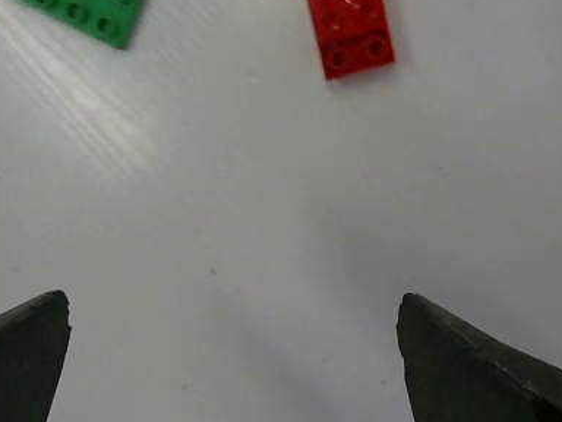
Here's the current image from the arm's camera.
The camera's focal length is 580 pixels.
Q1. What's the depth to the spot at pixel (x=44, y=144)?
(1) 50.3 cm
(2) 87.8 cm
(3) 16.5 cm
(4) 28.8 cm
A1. 4

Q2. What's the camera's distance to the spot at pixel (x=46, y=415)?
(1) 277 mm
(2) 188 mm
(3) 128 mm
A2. 3

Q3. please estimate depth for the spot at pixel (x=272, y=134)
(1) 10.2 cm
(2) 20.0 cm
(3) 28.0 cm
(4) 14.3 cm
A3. 3

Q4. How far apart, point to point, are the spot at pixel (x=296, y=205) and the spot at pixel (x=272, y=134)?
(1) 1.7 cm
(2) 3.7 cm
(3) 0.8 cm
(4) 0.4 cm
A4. 2

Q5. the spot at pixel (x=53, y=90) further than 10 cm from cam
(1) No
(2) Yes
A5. 2

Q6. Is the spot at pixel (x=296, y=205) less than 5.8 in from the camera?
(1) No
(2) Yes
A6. 1

